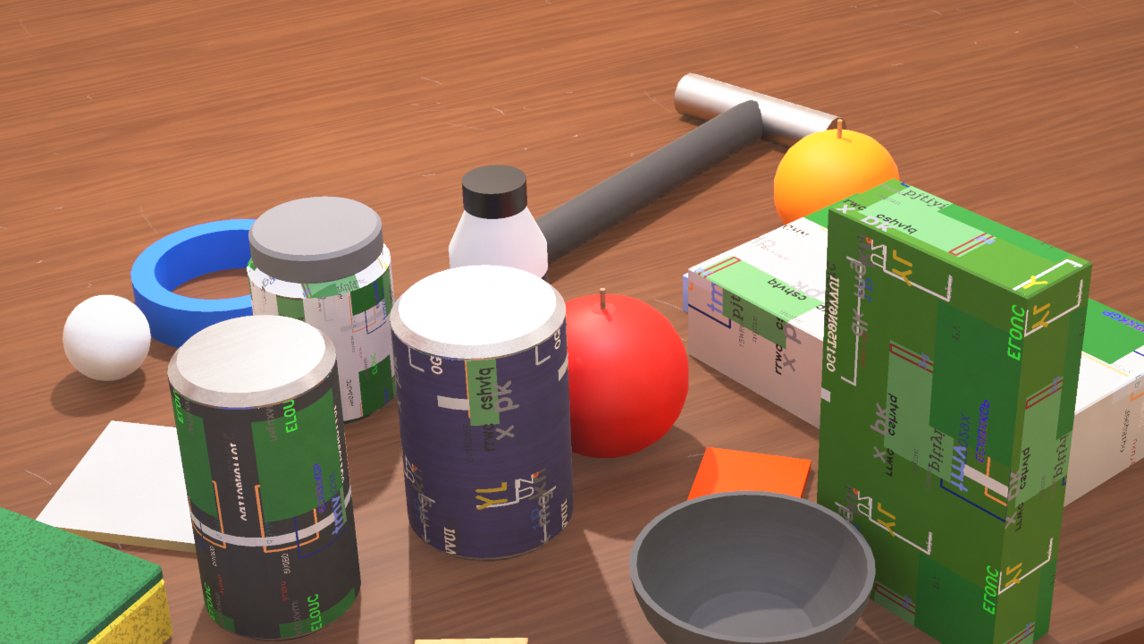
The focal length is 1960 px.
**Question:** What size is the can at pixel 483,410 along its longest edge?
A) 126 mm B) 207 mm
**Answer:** A

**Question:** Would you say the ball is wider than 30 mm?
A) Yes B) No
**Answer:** A

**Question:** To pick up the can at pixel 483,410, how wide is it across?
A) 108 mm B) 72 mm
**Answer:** B

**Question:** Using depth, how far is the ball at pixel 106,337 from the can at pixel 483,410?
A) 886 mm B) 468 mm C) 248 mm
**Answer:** C

